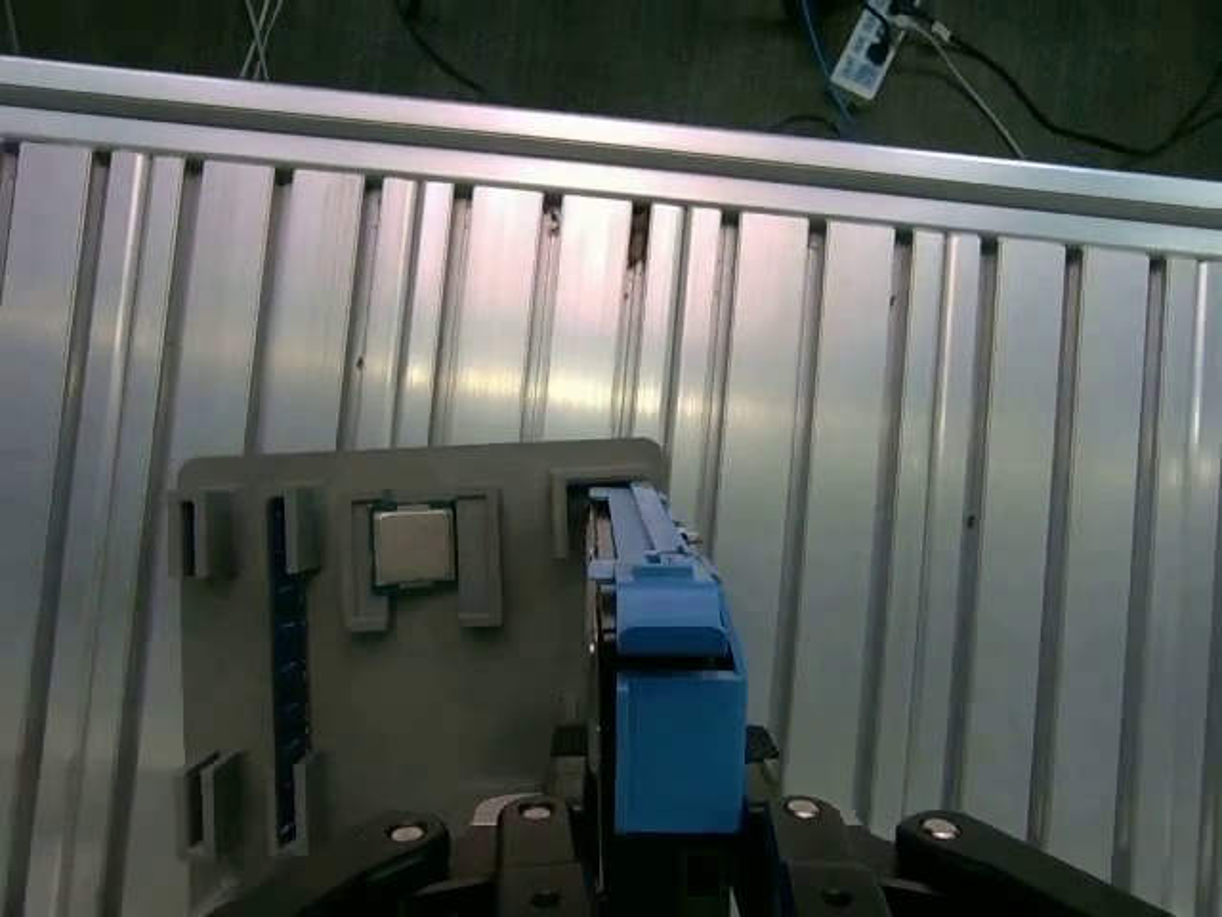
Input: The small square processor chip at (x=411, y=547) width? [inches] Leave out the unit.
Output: 1.2
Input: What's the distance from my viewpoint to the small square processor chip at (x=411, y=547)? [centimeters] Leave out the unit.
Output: 31.4
